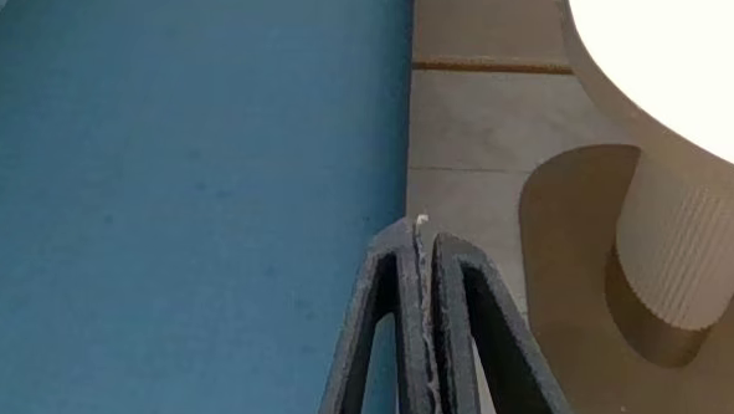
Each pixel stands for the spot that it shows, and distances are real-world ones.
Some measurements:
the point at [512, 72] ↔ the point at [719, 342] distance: 74.9 centimeters
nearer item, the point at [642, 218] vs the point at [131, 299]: The point at [131, 299]
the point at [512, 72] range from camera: 176.5 centimeters
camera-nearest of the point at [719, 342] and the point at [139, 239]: The point at [139, 239]
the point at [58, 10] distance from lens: 103.1 centimeters
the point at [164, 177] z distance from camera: 79.5 centimeters
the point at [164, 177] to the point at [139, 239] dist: 8.6 centimeters
